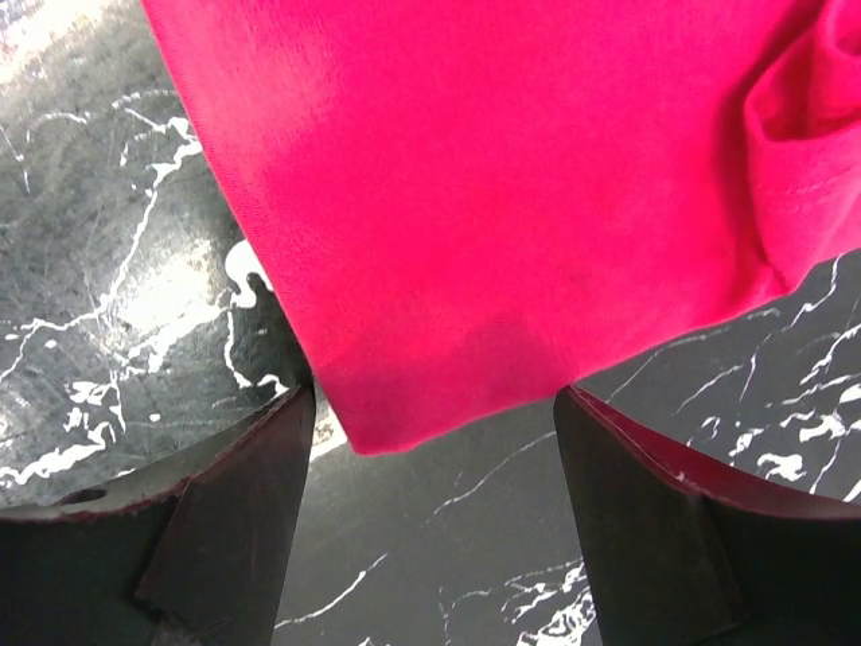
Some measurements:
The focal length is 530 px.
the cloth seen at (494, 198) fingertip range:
5.7 cm
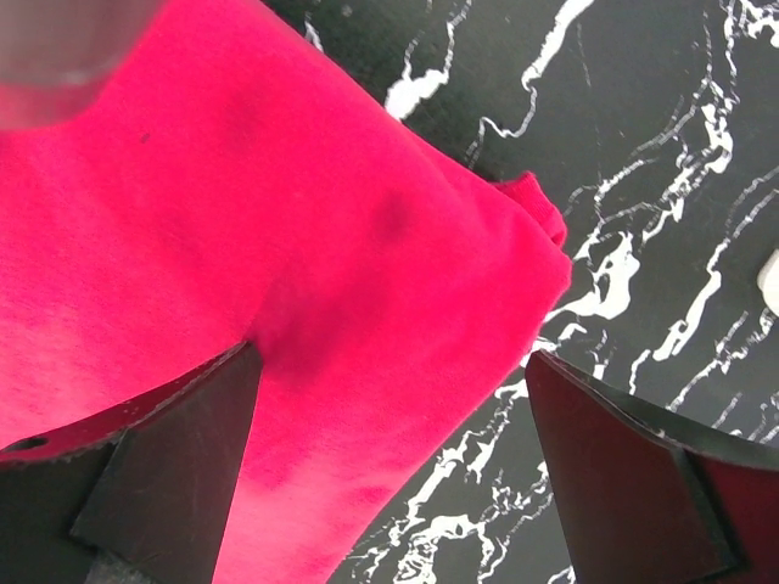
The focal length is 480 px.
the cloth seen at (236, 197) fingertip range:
6.5 cm
